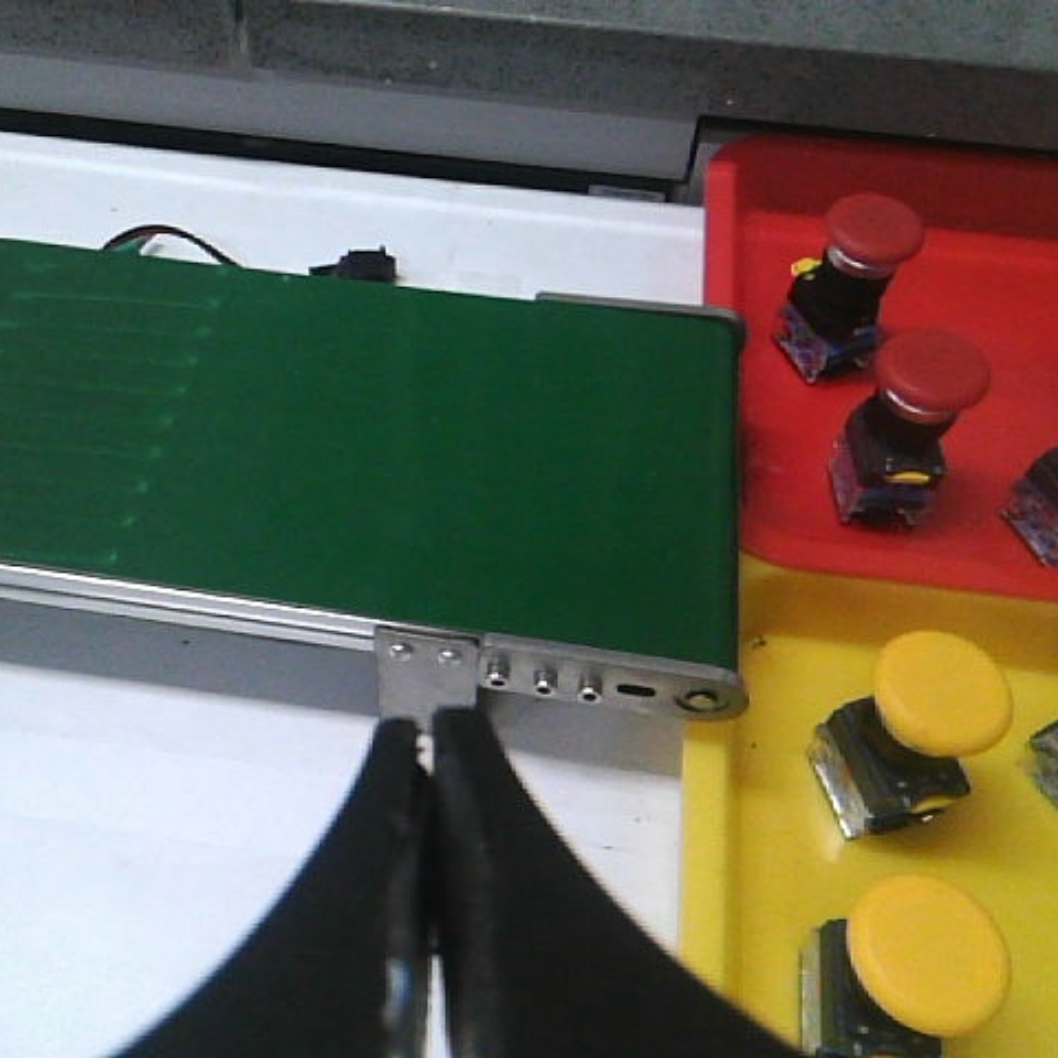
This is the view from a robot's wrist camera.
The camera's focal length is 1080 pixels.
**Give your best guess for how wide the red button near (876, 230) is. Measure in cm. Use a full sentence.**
A grasp on the red button near (876, 230) requires a jaw opening of about 3.6 cm.

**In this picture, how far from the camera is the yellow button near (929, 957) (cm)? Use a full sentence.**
The camera sees the yellow button near (929, 957) at a depth of 26.5 cm.

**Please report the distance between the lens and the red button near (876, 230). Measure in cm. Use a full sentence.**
The range from the camera to the red button near (876, 230) is 41.9 cm.

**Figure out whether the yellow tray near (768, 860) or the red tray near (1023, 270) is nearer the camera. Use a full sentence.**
Of the red tray near (1023, 270) and the yellow tray near (768, 860), the lower depth value goes to the yellow tray.

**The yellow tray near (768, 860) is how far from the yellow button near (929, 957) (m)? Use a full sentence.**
The real-world distance between the yellow button near (929, 957) and the yellow tray near (768, 860) is approximately 0.090 m.

